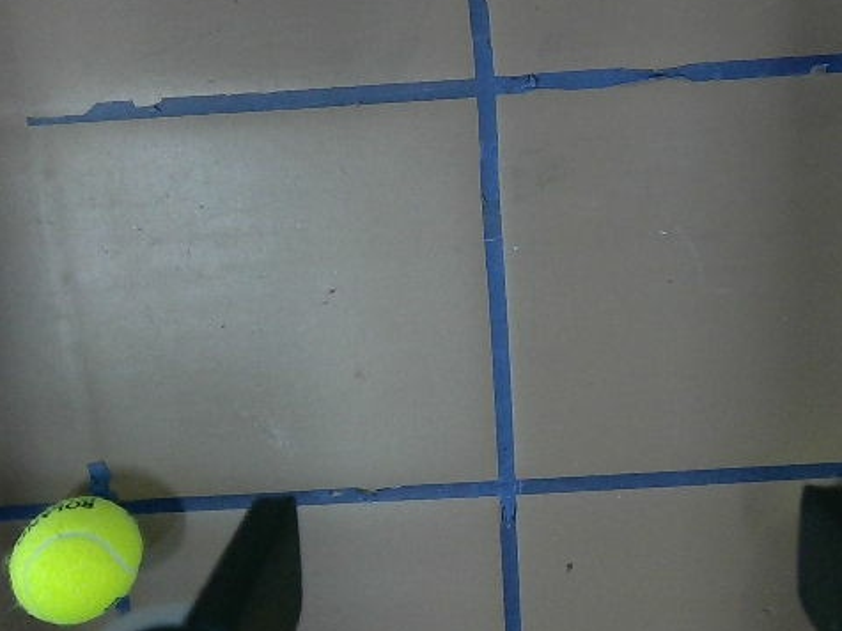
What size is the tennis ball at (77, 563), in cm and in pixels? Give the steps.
Real size ≈ 6.2 cm
Opposite edges: (38, 518), (112, 603)
Size in pixels = √((112 − 38)² + (603 − 518)²) = 113 px
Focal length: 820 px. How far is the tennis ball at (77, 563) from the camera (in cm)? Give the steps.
Distance = focal length × real size / size in pixels = 820 × 6.2 / 113 = 45.0 cm
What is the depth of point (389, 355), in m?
0.472
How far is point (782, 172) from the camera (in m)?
0.448
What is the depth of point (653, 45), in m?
0.433
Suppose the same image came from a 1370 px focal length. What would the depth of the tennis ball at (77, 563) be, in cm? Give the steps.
Distance = focal length × real size / size in pixels = 1370 × 6.2 / 113 = 75.2 cm
